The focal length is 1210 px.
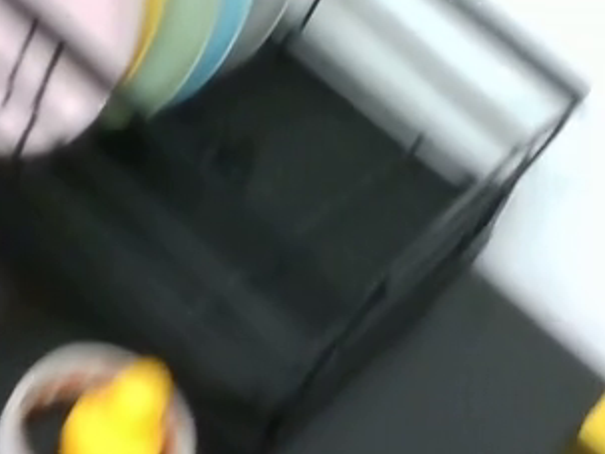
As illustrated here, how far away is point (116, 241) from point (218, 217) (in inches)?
2.91

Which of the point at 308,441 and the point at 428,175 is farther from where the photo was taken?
the point at 428,175

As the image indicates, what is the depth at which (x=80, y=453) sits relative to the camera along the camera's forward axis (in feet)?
1.868

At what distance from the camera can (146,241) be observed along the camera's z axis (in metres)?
0.686

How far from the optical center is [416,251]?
2.024ft

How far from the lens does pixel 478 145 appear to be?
2.746 ft

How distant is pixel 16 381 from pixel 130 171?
0.164 m

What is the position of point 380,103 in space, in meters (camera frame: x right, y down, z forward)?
(0.056, -0.088, 0.859)

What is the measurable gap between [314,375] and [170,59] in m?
0.191

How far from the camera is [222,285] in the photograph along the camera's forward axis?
2.264 feet

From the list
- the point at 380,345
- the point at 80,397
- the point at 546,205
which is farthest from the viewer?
the point at 546,205

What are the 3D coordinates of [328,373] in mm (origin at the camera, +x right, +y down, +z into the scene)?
(14, 78, 657)

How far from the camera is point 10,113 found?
0.680 metres

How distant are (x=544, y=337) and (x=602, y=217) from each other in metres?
0.087

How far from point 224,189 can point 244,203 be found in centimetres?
1.5

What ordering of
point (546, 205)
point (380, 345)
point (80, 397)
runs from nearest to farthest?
point (80, 397) < point (380, 345) < point (546, 205)

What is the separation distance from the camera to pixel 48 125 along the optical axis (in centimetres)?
67.4

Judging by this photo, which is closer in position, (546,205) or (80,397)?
(80,397)

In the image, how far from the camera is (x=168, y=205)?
2.343ft

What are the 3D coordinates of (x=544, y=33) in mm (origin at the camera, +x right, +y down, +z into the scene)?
(154, -124, 770)

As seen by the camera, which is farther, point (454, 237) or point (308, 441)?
point (454, 237)

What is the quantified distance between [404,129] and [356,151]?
4.8 centimetres

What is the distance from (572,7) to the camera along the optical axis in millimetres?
753
